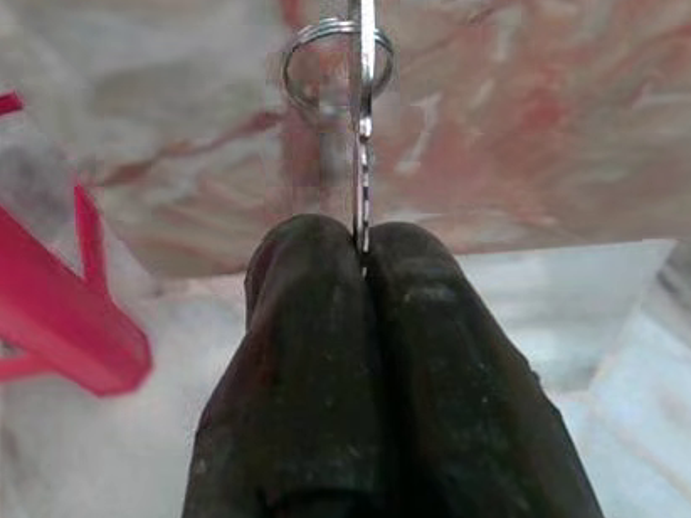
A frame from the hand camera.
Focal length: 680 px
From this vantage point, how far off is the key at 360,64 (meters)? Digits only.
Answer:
0.113
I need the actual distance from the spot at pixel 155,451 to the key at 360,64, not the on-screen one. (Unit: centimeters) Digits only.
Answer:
68.0
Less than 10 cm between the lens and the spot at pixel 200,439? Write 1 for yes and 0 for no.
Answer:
1
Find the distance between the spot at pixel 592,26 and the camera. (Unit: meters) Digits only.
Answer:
0.300
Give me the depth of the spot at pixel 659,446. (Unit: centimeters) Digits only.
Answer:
71.1
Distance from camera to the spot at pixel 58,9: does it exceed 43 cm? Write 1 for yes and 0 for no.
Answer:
0
